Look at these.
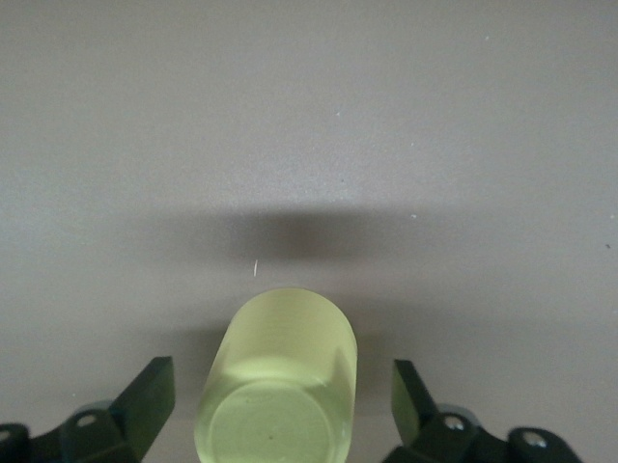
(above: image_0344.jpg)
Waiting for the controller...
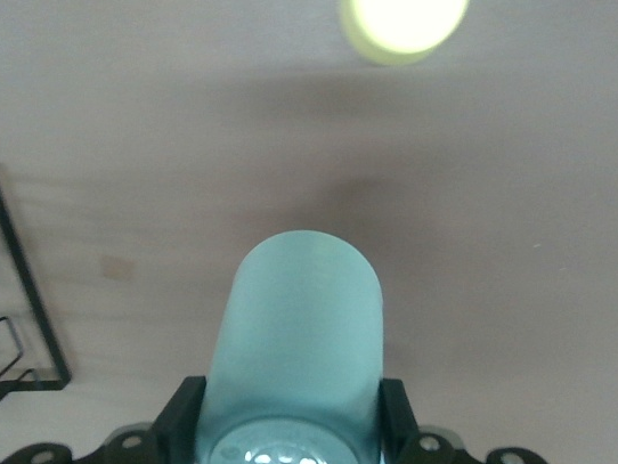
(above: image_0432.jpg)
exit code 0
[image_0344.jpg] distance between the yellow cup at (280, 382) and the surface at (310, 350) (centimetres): 2.1
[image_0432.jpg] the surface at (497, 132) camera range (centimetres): 31.7
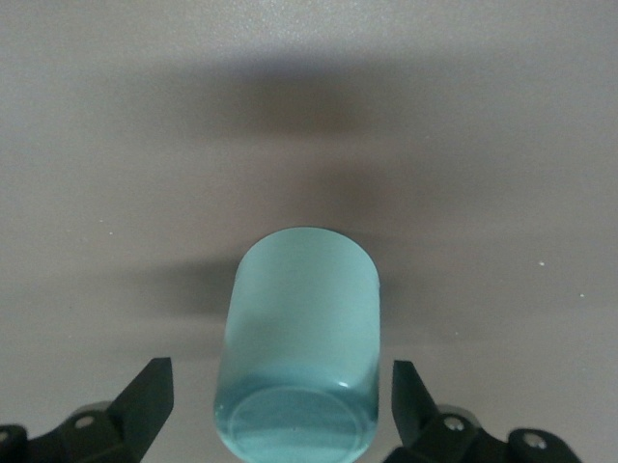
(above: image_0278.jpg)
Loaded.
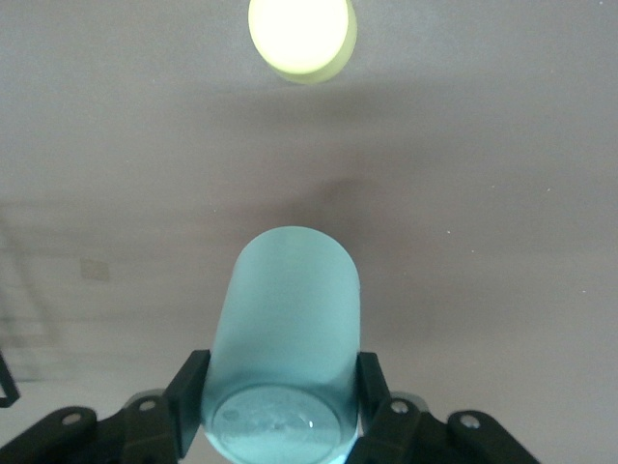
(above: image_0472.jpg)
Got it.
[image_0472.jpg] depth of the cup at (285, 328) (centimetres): 13.9
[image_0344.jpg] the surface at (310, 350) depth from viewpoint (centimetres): 14.5
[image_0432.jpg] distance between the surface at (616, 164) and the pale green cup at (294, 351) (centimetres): 30.6
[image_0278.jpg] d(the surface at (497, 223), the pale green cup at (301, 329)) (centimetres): 11.3
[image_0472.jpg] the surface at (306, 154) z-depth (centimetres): 32.2
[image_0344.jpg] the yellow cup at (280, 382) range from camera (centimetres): 12.8
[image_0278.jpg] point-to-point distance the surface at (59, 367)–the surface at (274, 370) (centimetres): 18.4
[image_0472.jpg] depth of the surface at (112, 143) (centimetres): 32.5
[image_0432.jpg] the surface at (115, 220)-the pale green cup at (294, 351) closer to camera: pale green cup at (294, 351)
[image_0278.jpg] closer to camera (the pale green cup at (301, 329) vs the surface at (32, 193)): pale green cup at (301, 329)
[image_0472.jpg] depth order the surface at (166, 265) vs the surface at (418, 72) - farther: surface at (166, 265)
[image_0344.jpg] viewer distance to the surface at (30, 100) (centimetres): 20.9
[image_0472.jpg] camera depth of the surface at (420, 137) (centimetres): 31.2
